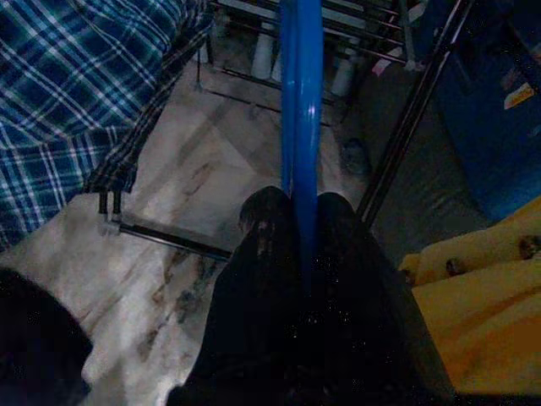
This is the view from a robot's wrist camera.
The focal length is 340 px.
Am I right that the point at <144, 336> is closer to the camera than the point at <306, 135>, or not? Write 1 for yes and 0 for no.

0

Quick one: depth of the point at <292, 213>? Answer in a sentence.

The distance from the camera to the point at <292, 213> is 8.3 cm.

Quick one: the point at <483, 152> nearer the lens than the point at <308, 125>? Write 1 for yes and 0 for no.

0

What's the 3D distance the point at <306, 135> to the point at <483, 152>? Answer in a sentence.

The direct distance between the point at <306, 135> and the point at <483, 152> works out to 52.4 cm.

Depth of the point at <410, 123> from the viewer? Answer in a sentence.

Along the camera's viewing axis, the point at <410, 123> is 59.9 cm out.

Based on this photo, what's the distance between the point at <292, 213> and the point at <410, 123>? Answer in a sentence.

As the crow flies, the point at <292, 213> to the point at <410, 123> is 58.4 cm.

